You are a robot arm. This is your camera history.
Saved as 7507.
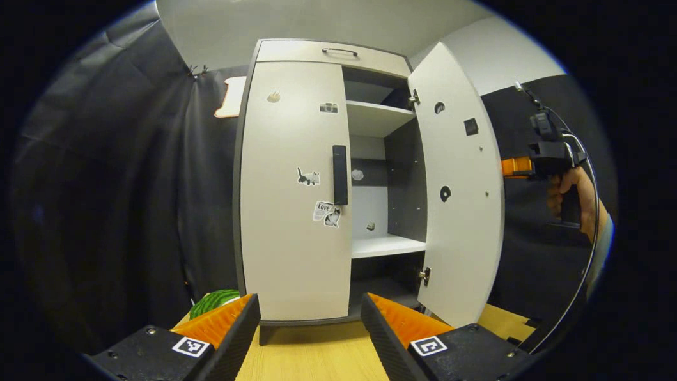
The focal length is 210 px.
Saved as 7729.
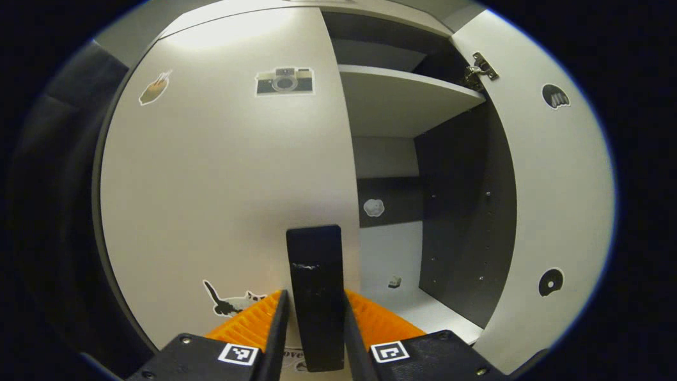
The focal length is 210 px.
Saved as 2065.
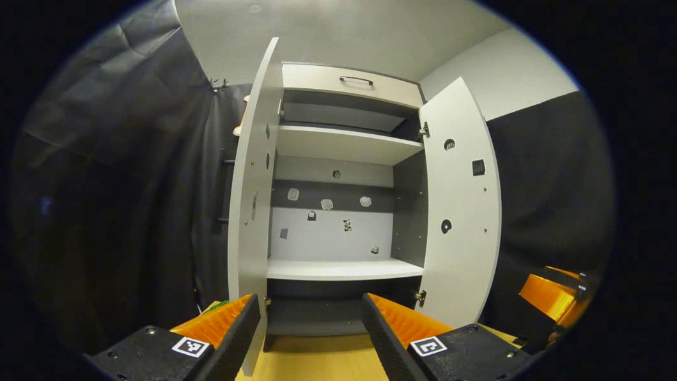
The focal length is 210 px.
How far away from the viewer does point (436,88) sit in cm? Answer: roughly 189.2 cm
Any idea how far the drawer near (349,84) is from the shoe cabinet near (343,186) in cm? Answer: roughly 43.0 cm
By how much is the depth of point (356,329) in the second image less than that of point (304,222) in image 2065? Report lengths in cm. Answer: 67.2 cm
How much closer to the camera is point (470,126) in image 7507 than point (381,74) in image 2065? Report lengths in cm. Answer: 24.0 cm
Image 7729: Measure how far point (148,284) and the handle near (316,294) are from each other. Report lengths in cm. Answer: roughly 15.4 cm
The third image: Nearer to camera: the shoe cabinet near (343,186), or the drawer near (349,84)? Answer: the drawer
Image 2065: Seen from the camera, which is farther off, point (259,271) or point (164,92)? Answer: point (164,92)
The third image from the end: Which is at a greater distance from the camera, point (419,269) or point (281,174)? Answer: point (419,269)
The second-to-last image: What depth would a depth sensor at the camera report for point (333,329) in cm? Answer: roughly 10.0 cm
